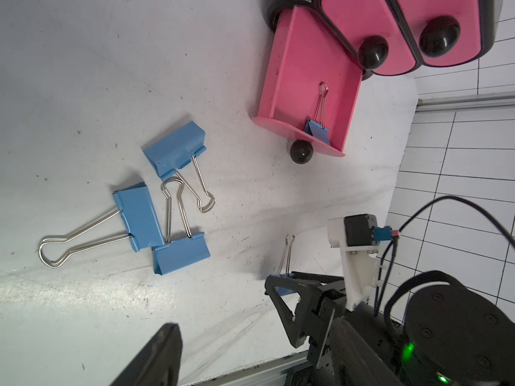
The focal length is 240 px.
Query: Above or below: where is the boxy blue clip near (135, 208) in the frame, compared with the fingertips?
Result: Above.
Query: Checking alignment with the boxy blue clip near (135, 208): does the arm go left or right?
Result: Left.
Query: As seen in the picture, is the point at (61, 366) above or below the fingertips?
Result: Below.
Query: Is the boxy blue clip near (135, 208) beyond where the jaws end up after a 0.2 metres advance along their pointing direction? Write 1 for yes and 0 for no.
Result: 0
